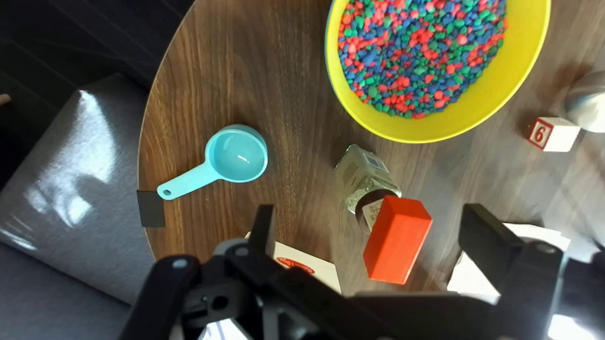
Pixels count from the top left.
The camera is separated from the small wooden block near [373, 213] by 287mm.
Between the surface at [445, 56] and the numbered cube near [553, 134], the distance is 164mm.
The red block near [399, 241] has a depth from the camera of 244mm.
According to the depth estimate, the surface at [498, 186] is 439mm from the camera.
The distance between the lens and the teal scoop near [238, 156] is 364mm.
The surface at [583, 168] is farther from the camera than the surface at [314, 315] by 355mm.
